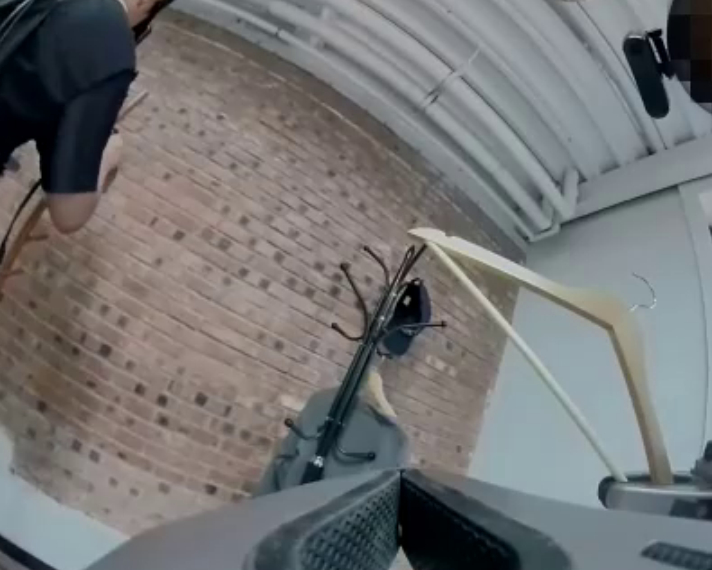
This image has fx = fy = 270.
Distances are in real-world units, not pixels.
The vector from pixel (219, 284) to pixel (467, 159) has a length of 54 inches.
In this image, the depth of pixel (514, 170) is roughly 56 inches.
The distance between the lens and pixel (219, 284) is 38 inches.
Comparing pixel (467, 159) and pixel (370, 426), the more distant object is pixel (467, 159).
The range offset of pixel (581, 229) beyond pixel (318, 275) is 13 inches.
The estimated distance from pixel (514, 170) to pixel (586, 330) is 40 inches.
